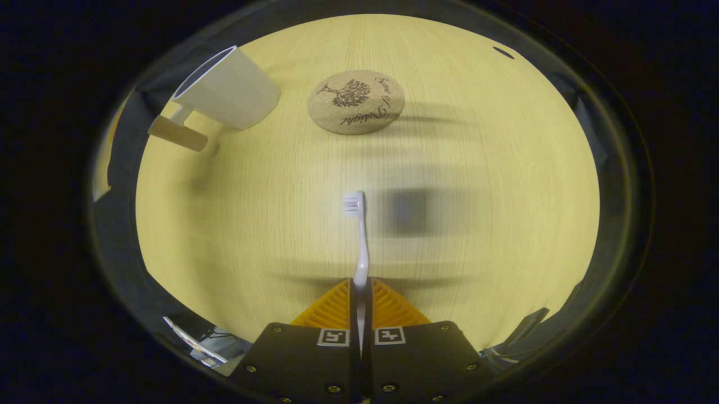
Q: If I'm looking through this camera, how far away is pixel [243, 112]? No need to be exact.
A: Close to 12 cm.
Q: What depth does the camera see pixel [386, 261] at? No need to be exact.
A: Around 13 cm.
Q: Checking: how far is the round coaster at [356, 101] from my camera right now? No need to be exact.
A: Somewhere near 13 cm.
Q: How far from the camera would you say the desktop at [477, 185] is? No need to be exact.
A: Estimated at 12 cm.
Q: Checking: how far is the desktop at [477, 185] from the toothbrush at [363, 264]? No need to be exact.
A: Somewhere around 12 cm.
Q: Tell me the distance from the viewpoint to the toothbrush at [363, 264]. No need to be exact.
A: Around 13 cm.
